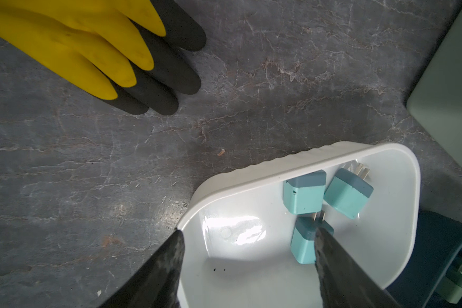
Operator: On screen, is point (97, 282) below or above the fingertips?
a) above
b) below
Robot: b
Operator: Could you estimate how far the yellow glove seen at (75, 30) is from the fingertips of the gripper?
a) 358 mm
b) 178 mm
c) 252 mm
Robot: b
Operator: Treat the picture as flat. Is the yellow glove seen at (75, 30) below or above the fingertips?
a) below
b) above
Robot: b
